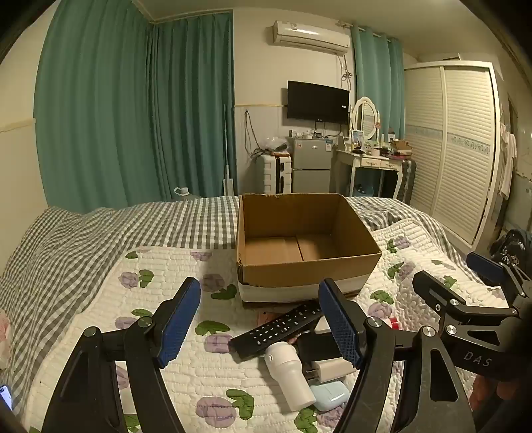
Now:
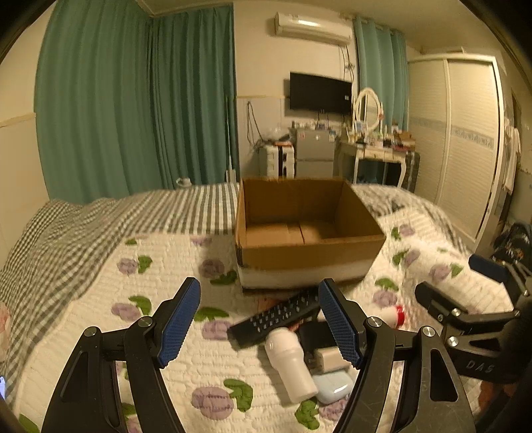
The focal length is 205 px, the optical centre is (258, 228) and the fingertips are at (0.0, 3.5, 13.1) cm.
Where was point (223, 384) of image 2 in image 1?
[226, 395]
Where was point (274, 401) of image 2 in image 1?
[275, 409]
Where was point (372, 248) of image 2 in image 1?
[367, 263]
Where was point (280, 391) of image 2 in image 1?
[279, 401]
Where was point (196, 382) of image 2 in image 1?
[200, 393]
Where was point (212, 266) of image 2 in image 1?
[212, 280]
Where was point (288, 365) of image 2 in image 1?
[287, 376]
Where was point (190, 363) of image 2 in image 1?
[193, 375]
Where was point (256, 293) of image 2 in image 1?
[255, 307]
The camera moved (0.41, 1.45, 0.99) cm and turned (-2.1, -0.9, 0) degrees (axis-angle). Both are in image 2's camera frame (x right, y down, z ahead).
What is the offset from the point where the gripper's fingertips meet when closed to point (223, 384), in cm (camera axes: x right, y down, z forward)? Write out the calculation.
Match in image 1: (226, 395)
Lens distortion: too large to triangulate
Depth ≈ 18.5 cm
Right of the camera ≈ -4.1 cm
Down from the camera ≈ 18.2 cm
Offset = (right, down, depth) − fingertips = (-4.1, 18.2, 18.5) − (0.0, 3.5, 13.1) = (-4.1, 14.7, 5.4) cm
If I closed now, would that point be between the fingertips? no
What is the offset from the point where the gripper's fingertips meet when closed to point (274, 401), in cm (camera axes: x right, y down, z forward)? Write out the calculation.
Match in image 1: (275, 409)
Lens distortion: too large to triangulate
Depth ≈ 17.0 cm
Right of the camera ≈ 1.9 cm
Down from the camera ≈ 19.5 cm
Offset = (right, down, depth) − fingertips = (1.9, 19.5, 17.0) − (0.0, 3.5, 13.1) = (1.9, 16.0, 3.9) cm
If I closed now, would that point be between the fingertips? no
